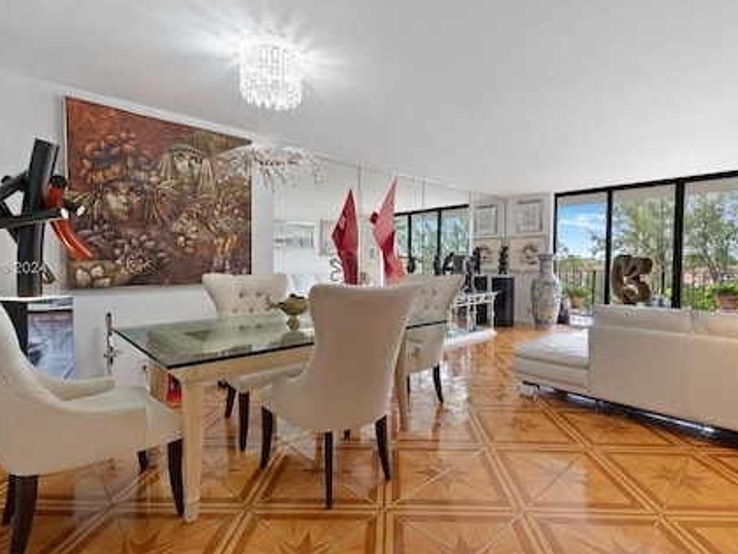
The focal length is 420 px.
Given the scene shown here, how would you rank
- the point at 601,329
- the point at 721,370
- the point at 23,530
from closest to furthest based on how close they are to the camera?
the point at 23,530, the point at 721,370, the point at 601,329

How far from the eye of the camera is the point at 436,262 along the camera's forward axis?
6.64m

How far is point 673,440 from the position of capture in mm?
2521

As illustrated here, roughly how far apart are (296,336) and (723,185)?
6.31 m

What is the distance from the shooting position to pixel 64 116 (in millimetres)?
2988

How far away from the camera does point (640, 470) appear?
2.16m

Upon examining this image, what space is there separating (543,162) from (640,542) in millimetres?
4218

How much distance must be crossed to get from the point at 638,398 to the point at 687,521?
1.11 metres

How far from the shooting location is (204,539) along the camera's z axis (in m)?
1.69

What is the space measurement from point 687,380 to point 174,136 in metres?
4.08

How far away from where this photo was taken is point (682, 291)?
232 inches

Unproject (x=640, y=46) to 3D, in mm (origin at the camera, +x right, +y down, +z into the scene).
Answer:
(1516, -1283, 2243)

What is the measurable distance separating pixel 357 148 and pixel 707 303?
5.28 meters

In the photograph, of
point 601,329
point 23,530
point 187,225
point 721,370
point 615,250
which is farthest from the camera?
point 615,250

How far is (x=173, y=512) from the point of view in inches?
73.6

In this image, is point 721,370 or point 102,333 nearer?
point 721,370

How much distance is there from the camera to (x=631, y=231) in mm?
6285

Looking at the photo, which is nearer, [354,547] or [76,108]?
[354,547]

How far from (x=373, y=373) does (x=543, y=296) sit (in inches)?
222

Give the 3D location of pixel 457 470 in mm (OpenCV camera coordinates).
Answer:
(472, 1012, 2199)

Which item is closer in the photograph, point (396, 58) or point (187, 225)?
point (396, 58)

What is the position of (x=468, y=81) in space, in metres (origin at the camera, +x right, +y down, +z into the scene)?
(0.67, -1.32, 2.76)

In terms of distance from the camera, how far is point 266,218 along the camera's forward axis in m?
4.20
